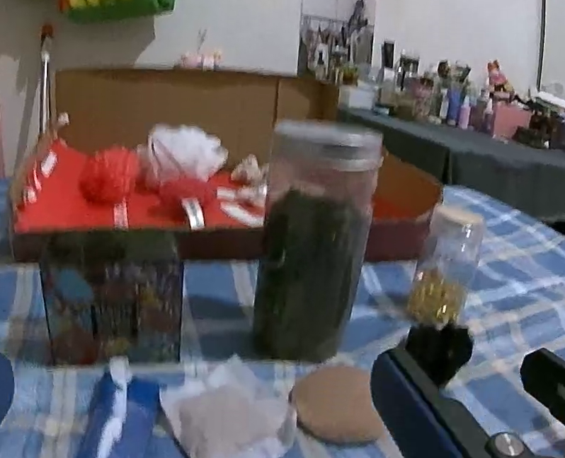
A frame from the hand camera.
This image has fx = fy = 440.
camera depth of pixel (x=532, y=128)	145.6 centimetres
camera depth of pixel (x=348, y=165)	19.8 centimetres
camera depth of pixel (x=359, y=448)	18.2 centimetres
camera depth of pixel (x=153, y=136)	46.2 centimetres
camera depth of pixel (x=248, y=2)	126.8 centimetres
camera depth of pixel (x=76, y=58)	114.1 centimetres
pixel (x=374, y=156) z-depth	20.4 centimetres
